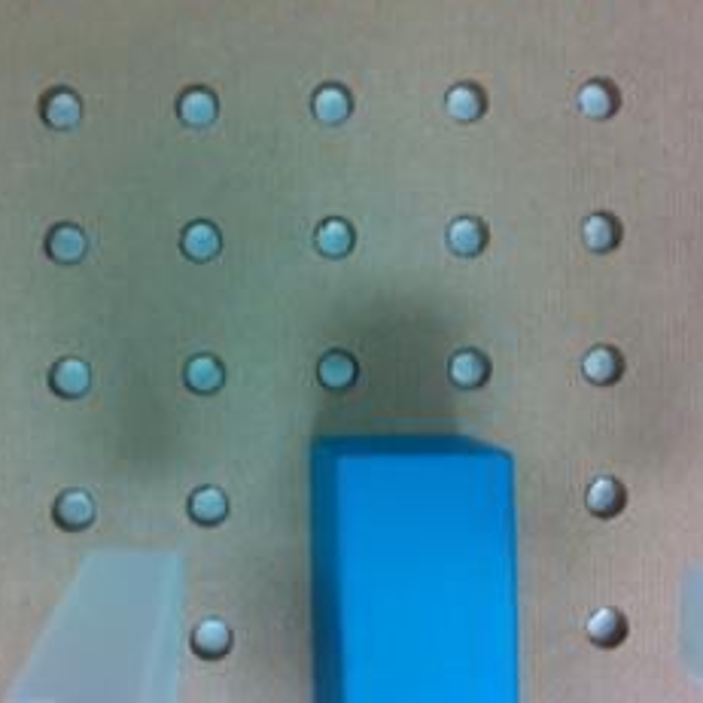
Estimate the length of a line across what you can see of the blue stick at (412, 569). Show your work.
Physical size: about 3.5 cm
Opposite edges: (314, 569), (515, 569)
Size in the image = 515 - 314 = 201 px
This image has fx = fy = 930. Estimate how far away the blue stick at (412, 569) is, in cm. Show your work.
Distance = focal length * physical size / size in the image = 930 * 3.5 / 201 = 16.2 cm
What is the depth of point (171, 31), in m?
0.175
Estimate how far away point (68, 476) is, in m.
0.176
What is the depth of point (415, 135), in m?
0.177
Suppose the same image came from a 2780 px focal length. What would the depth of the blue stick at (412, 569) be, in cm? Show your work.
Distance = focal length * physical size / size in the image = 2780 * 3.5 / 201 = 48.4 cm
